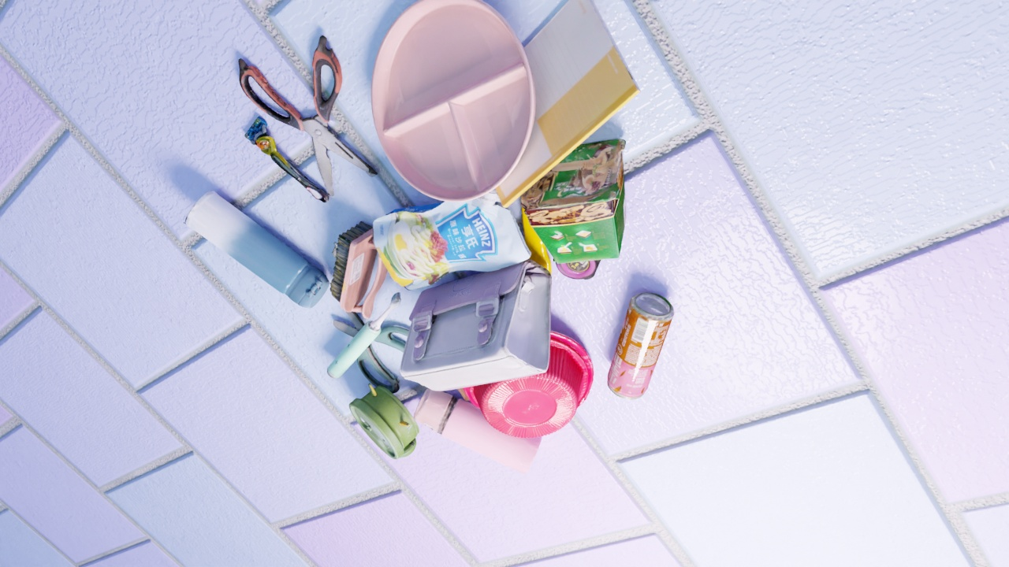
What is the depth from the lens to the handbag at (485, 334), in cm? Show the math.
Edges: (409, 326), (550, 326)
Actual size parallel to the image plane: about 18.5 cm
Size in the image = 550 - 409 = 141 px
Focal length: about 720 px
Distance from the camera = focal length * actual size / size in the image = 720 * 18.5 / 141 = 94.5 cm
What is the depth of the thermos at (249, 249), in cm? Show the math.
Edges: (194, 204), (323, 295)
Actual size parallel to the image plane: about 23.4 cm
Size in the image = sqrt((323 - 194)^2 + (295 - 204)^2) = 158 px
Distance from the camera = focal length * actual size / size in the image = 720 * 23.4 / 158 = 106.6 cm
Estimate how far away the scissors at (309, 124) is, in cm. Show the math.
Edges: (325, 36), (371, 174)
Actual size parallel to the image plane: about 19.1 cm
Size in the image = sqrt((371 - 325)^2 + (174 - 36)^2) = 145 px
Distance from the camera = focal length * actual size / size in the image = 720 * 19.1 / 145 = 94.8 cm
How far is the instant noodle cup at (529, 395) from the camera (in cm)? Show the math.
Edges: (488, 423), (590, 357)
Actual size parallel to the image plane: about 17.1 cm
Size in the image = sqrt((590 - 488)^2 + (423 - 357)^2) = 121 px
Distance from the camera = focal length * actual size / size in the image = 720 * 17.1 / 121 = 101.8 cm
